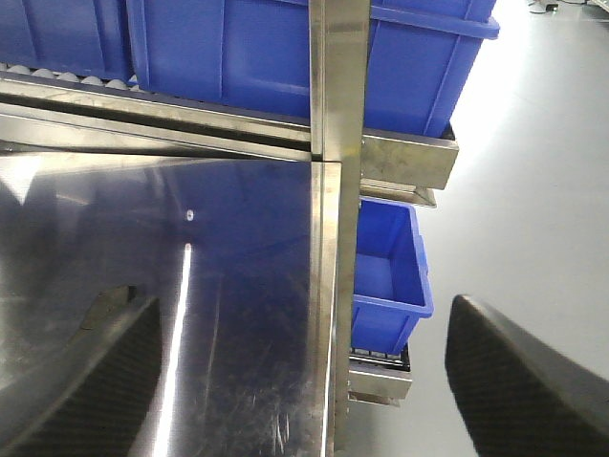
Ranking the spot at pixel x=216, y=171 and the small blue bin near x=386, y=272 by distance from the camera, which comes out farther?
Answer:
the small blue bin near x=386, y=272
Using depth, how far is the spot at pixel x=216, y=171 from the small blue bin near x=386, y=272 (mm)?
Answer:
760 mm
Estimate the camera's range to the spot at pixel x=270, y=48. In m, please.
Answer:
0.608 m
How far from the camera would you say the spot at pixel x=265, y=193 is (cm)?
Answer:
55.0 cm
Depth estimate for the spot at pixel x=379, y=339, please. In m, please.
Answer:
1.036 m
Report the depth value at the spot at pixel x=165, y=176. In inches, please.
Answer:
22.9 in
